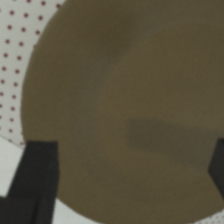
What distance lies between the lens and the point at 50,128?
157 mm

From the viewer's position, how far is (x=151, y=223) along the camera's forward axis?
0.695 ft

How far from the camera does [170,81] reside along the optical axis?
0.16 m

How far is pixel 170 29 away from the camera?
0.15 meters

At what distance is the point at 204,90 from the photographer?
0.554ft
